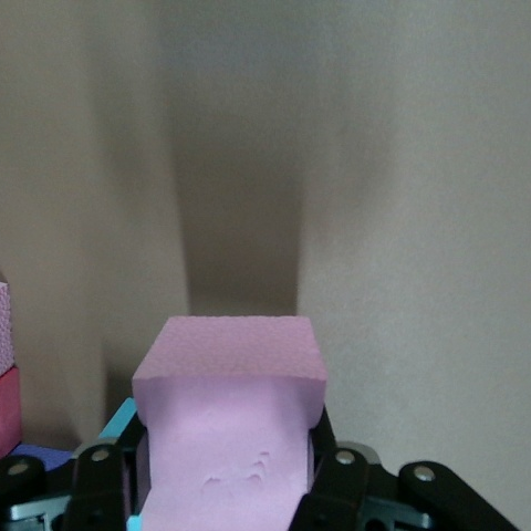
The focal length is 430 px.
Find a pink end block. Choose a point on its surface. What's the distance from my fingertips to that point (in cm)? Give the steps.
Where the fingertips would meet: at (234, 432), depth ≈ 16.4 cm
Pink end block: at (229, 389), depth ≈ 13.4 cm
Ahead = object depth - fingertip depth = 13.4 - 16.4 = -3.0 cm
Right of the fingertips ≈ 0.0 cm
Down from the fingertips ≈ -2.5 cm
Total distance = √(ahead² + right² + down²) = √((-3.0)² + 0.0² + (-2.5)²) = 3.9 cm
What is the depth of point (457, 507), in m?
0.094
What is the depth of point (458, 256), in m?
0.213
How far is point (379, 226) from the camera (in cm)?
21.5
